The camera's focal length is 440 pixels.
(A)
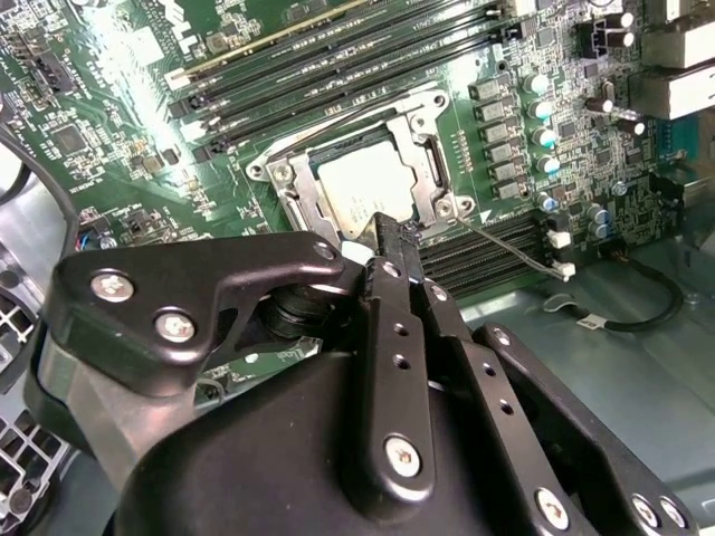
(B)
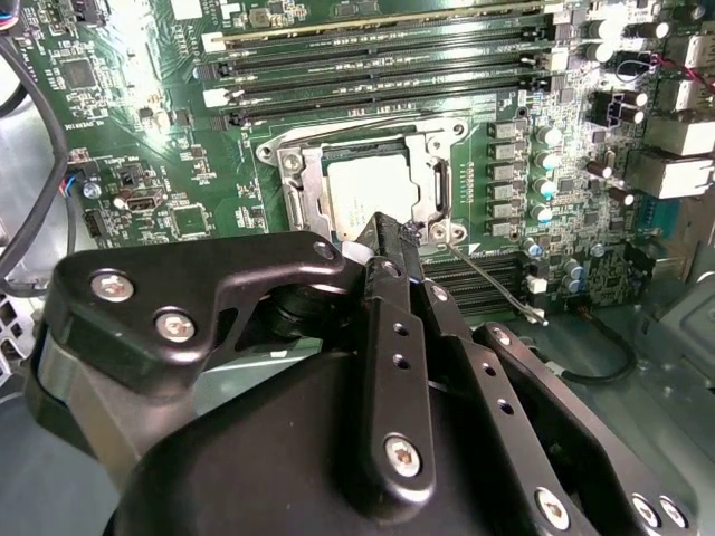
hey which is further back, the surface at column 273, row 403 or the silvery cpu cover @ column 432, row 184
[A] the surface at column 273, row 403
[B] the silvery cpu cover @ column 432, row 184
B
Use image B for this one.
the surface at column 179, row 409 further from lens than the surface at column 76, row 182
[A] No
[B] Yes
A
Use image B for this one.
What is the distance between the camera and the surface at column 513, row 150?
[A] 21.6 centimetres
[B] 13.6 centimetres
A
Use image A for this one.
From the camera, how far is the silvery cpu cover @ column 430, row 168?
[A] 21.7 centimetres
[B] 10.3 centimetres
A
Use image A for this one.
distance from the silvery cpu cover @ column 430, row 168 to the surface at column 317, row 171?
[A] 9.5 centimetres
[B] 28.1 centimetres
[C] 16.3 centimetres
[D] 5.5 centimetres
D
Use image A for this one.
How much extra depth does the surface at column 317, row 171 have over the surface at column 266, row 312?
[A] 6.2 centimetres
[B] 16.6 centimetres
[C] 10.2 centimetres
C
